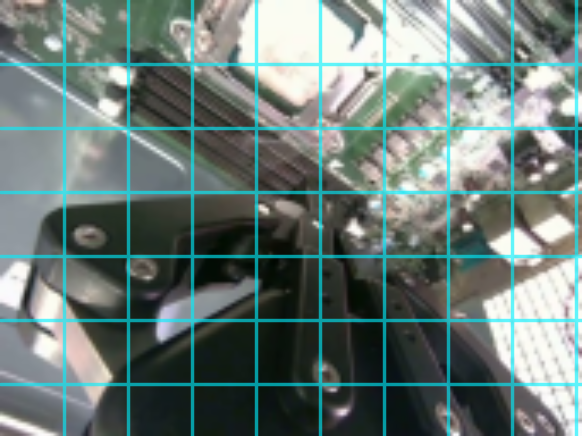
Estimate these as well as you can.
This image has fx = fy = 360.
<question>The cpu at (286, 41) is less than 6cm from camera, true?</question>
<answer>No</answer>
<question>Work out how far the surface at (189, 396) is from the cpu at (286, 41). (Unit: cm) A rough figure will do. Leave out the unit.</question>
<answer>15</answer>
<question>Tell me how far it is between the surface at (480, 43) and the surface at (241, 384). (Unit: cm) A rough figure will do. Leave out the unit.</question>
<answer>16</answer>
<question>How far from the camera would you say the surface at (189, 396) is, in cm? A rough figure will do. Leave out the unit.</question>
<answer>6</answer>
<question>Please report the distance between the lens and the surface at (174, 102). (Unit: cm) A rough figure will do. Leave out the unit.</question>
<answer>19</answer>
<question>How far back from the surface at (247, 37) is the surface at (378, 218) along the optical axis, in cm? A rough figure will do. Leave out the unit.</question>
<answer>6</answer>
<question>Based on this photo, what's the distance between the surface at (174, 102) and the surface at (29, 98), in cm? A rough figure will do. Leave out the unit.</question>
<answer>7</answer>
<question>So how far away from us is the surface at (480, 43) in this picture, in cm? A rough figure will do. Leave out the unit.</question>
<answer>15</answer>
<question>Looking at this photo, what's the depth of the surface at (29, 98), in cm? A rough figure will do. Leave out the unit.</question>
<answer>19</answer>
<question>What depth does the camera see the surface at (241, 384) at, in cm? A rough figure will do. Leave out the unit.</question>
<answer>6</answer>
